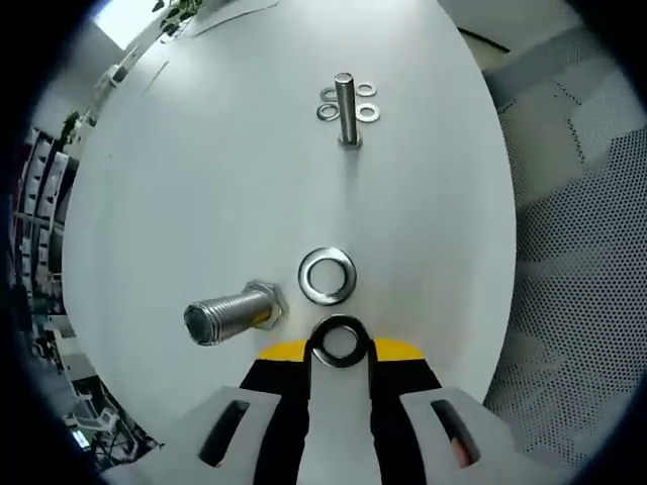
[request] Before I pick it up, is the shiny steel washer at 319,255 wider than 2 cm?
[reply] yes
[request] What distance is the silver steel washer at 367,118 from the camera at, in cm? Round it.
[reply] Somewhere near 14 cm.
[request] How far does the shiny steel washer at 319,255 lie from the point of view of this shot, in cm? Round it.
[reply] About 13 cm from the camera.
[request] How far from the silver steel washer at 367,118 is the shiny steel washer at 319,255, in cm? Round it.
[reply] 11 cm
